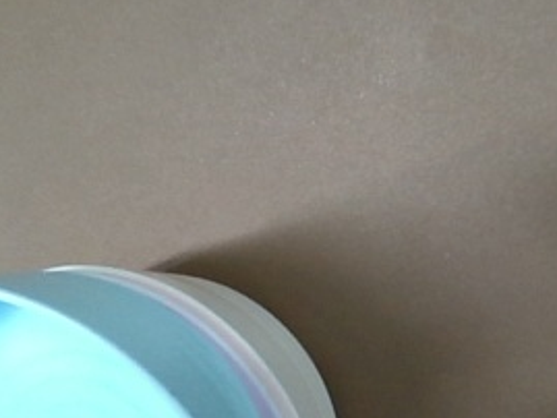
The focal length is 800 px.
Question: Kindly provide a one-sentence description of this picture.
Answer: A round, bowl-like container with a light blue interior and a pale outer side is partly visible at the lower left, casting a shadow across a plain brownish surface.

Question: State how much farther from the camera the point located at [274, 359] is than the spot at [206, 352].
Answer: Approximately 2.9 cm.

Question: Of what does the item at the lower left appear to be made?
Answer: Smooth, hard plastic or ceramic

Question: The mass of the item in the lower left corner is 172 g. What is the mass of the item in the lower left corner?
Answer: The mass of the item is 172 g.

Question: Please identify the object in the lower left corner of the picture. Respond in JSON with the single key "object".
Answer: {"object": "round, bowl-like container with a light blue interior"}

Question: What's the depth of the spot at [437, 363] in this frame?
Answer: Approximately 21.9 cm.

